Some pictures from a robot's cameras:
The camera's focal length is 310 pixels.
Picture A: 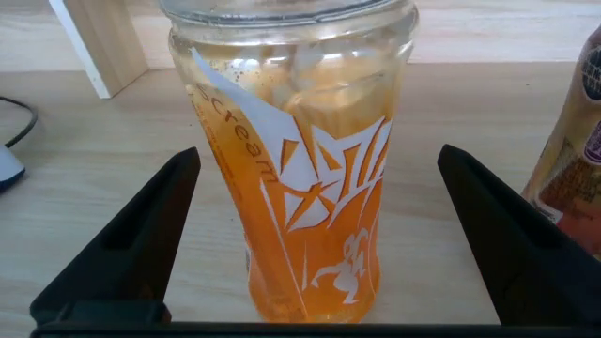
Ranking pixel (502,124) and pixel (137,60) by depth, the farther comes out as pixel (137,60).
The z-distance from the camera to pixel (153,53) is 46 cm.
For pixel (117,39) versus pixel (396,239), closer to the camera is pixel (396,239).
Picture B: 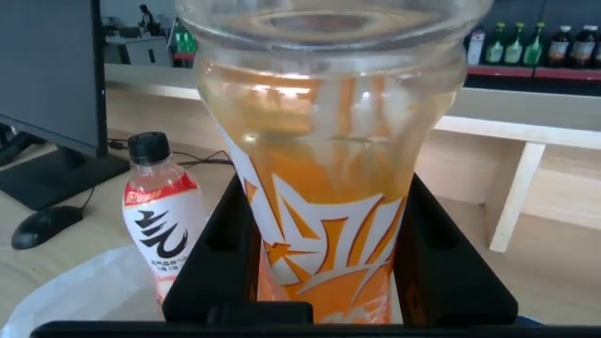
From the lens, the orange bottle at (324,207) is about 7 cm away.
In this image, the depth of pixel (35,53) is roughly 50 cm.
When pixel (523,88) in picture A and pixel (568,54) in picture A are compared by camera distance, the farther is pixel (568,54) in picture A.
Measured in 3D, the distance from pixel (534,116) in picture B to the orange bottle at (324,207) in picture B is 39 cm.
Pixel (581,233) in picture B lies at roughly 41 cm from the camera.
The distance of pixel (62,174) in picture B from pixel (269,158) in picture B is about 70 cm.
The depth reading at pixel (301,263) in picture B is 8 cm.
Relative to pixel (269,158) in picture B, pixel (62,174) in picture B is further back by 53 cm.
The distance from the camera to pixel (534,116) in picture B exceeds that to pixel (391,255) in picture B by 26 cm.
